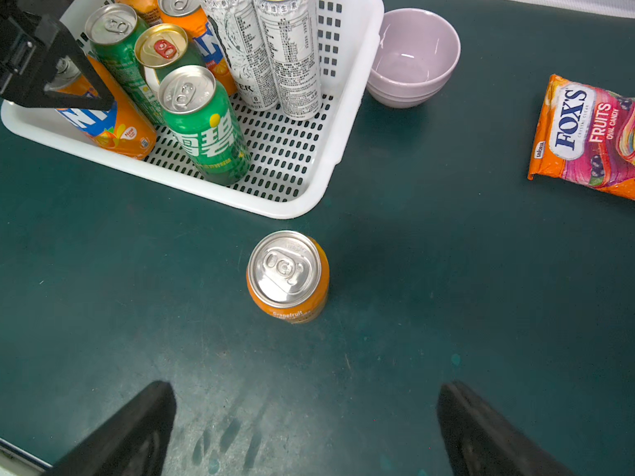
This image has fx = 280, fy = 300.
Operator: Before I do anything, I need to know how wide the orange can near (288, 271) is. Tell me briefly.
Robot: The orange can near (288, 271) is roughly 2.5in across.
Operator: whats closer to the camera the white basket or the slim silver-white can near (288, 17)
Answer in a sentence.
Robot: In the depth comparison of the white basket and the slim silver-white can near (288, 17), the closer one is the slim silver-white can.
